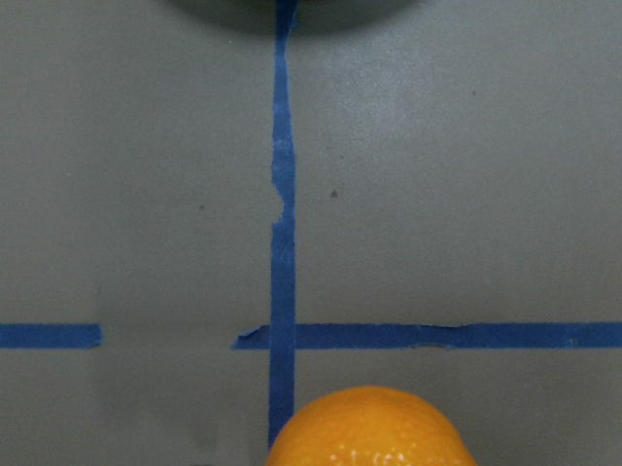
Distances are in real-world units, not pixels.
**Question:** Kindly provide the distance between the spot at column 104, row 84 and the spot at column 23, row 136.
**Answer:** Roughly 1.6 inches.

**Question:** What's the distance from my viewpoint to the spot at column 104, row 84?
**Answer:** Roughly 7.7 inches.

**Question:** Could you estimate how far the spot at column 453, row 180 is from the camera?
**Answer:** Roughly 7.3 inches.

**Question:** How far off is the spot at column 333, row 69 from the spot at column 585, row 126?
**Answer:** Roughly 4.3 inches.

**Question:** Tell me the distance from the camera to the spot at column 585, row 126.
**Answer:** Roughly 7.4 inches.

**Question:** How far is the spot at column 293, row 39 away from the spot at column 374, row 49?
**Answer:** Roughly 1.4 inches.

